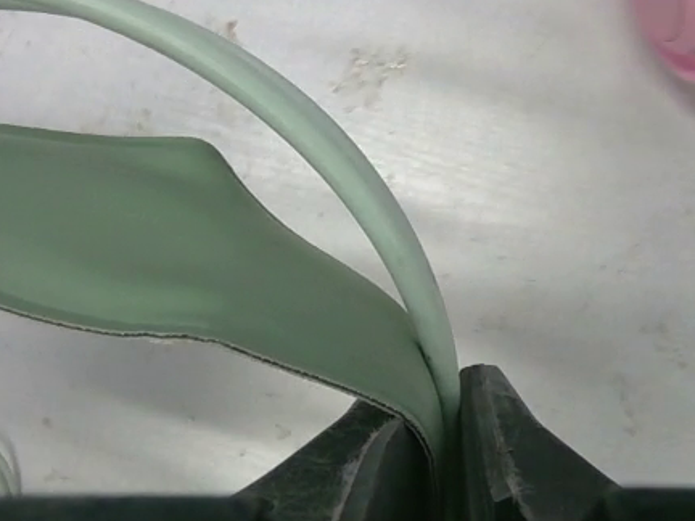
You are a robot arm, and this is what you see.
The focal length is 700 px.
camera-to-point at (63, 121) distance (centimeters) = 35
the point at (338, 113) z-depth (centimeters) = 33
the point at (229, 312) camera distance (centimeters) = 11
the point at (37, 370) depth value (centimeters) = 36
closest to lens, the point at (197, 158) or the point at (682, 23) = point at (197, 158)
the point at (645, 213) camera range (centimeters) = 30
measured distance the point at (682, 23) to the point at (63, 121) (centimeters) = 28
